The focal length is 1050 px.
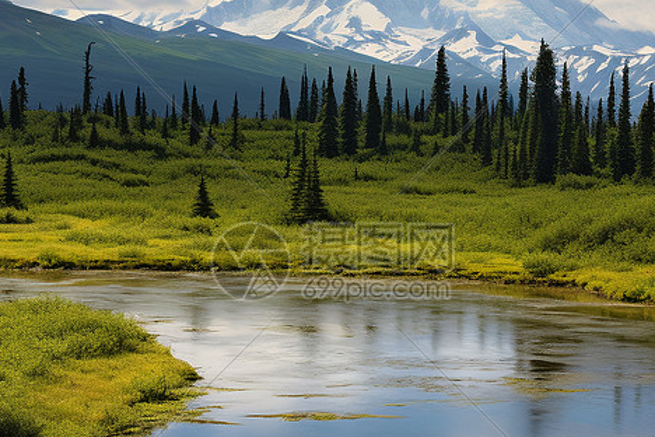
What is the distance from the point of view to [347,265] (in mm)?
73546

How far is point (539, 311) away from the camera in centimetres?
5346

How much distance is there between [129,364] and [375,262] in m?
41.5

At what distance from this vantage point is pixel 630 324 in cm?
4890

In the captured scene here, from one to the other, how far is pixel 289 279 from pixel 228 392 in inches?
1472

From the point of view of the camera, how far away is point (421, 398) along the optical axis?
1276 inches

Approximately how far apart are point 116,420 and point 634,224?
52.6 metres

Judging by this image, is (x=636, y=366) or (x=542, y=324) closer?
(x=636, y=366)

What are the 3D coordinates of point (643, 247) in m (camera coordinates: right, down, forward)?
(20.50, 1.88, 68.21)

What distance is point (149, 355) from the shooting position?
119ft

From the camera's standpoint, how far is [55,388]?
2892 cm

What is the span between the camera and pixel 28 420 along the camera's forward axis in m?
23.2

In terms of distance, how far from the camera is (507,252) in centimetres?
7760

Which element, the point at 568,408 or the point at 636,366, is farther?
the point at 636,366

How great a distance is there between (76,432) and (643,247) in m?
51.1

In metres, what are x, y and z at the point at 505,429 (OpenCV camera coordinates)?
(4.80, 5.67, 28.06)

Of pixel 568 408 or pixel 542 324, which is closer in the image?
pixel 568 408

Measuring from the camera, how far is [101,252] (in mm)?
77591

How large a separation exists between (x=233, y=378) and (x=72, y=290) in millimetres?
27604

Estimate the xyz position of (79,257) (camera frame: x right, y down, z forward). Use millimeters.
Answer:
(-17866, 2787, 75647)

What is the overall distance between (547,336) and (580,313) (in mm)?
8855

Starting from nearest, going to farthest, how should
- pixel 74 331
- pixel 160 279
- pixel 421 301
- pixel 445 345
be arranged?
pixel 74 331 → pixel 445 345 → pixel 421 301 → pixel 160 279

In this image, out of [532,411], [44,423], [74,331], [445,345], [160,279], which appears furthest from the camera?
[160,279]
